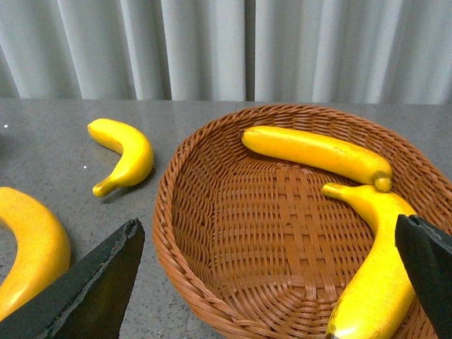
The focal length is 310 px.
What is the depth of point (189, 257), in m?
0.235
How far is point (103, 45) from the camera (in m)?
0.616
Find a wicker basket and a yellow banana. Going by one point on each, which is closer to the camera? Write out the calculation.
Wicker basket: at (260, 252), depth: about 27.5 cm
Yellow banana: at (329, 154), depth: about 35.2 cm
Compare the depths: 27.5 < 35.2
Closer to the camera: wicker basket
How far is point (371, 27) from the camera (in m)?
0.572
